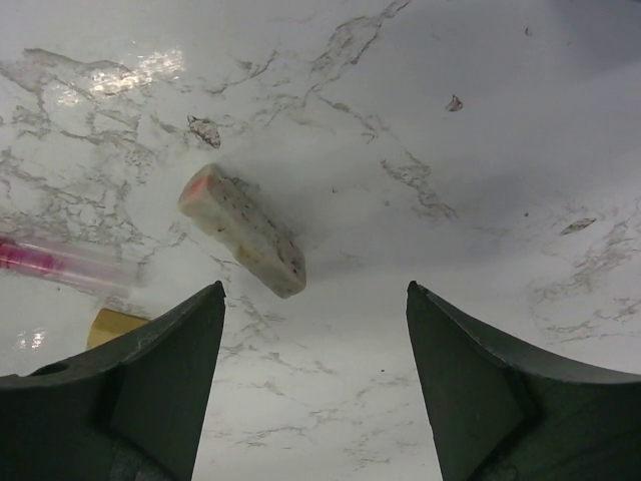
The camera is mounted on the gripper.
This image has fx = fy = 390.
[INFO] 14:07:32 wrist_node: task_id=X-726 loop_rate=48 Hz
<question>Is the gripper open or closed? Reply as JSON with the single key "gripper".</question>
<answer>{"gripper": "open"}</answer>
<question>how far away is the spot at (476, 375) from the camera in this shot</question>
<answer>around 85 mm</answer>
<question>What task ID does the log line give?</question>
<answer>The task ID is X-726.</answer>
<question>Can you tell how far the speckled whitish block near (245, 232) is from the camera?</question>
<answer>around 132 mm</answer>
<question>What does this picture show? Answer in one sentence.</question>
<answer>Two dark gripper fingers are spread apart over a white marble-patterned surface holding a speckled whitish block, a partly visible clear tube with pink in it, a yellowish object and a few small flakes of debris.</answer>
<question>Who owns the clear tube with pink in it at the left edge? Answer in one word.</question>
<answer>Unknown</answer>
